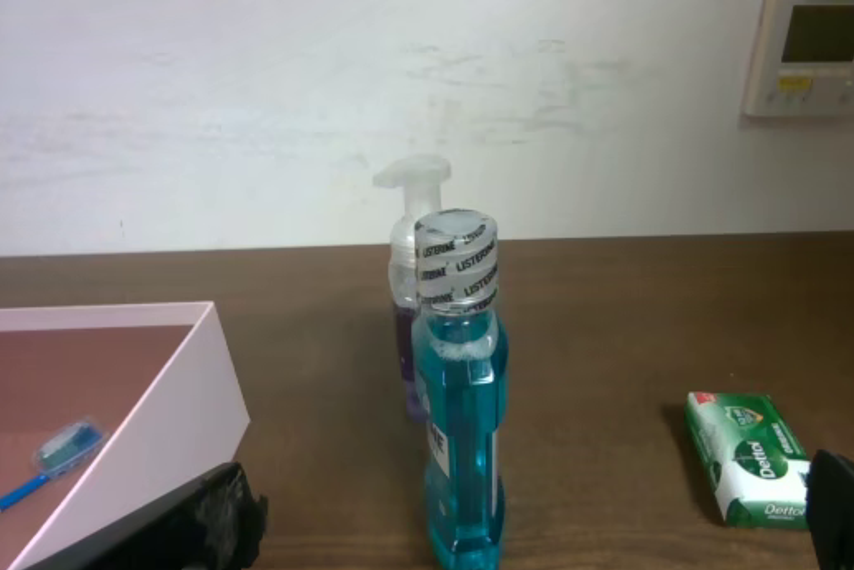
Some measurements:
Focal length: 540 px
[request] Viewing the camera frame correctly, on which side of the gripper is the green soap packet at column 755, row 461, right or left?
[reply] Right
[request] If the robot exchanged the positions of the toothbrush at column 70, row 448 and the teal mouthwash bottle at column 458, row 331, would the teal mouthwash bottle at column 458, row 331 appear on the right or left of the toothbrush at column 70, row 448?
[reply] Left
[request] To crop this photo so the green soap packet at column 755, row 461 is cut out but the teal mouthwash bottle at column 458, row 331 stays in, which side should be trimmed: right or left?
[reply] Right
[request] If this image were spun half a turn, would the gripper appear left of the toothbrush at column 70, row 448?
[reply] Yes
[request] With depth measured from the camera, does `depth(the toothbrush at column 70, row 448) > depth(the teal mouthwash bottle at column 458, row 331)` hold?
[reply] Yes
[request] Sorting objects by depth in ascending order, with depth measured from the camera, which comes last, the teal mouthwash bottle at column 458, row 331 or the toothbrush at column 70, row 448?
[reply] The toothbrush
